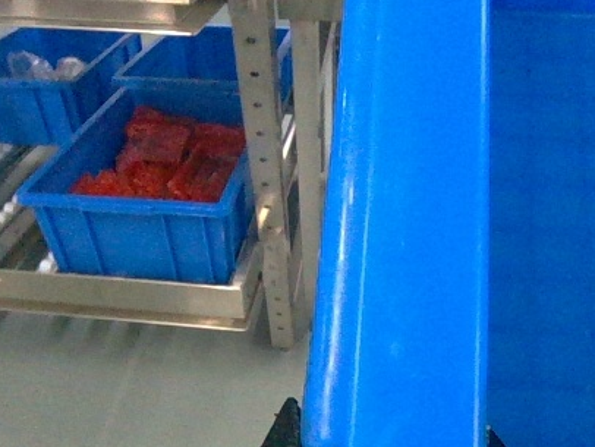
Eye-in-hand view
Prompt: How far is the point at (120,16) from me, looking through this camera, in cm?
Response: 73.4

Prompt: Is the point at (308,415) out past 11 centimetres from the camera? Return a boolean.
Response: false

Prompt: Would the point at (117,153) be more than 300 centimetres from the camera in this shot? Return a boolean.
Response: false

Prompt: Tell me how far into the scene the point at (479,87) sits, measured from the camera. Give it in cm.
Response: 7.6

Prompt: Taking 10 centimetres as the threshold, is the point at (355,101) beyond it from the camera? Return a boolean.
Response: false

